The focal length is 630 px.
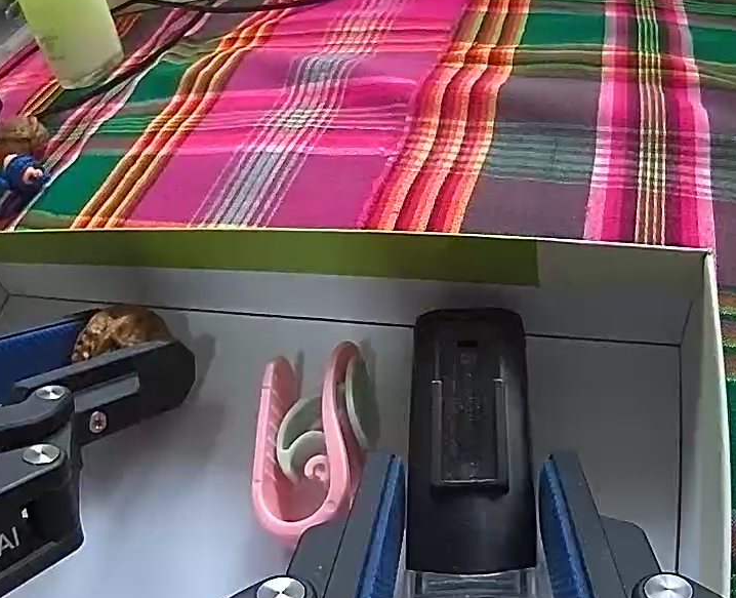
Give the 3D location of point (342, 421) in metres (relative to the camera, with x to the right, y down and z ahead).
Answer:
(-0.006, 0.026, 0.135)

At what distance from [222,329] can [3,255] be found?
0.310 ft

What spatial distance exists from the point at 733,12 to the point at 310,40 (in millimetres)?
206

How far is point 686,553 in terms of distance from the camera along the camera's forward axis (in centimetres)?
10.5

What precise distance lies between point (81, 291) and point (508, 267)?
0.144m

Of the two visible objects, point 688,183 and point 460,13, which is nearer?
point 688,183

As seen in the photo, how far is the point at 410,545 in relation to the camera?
4.38 inches

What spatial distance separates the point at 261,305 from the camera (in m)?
0.173

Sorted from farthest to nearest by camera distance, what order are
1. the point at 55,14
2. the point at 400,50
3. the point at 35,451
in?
the point at 55,14, the point at 400,50, the point at 35,451

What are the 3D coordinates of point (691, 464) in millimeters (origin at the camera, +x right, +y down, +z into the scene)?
(66, 34, 115)

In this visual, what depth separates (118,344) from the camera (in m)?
0.159

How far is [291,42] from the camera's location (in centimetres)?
29.2

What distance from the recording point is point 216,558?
0.139 metres

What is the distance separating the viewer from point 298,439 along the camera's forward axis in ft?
0.447

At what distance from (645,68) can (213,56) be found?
0.207 meters

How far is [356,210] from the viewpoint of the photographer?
0.663ft

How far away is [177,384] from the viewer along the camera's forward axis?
6.34 inches

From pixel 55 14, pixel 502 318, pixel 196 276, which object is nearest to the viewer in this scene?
pixel 502 318

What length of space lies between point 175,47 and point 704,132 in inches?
10.93

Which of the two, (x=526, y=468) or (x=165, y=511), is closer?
(x=526, y=468)

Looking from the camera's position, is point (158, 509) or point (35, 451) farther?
point (158, 509)

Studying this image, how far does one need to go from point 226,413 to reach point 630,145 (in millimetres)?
153

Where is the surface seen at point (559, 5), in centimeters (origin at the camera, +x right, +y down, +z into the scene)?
(8.7, -14.1, 26.8)
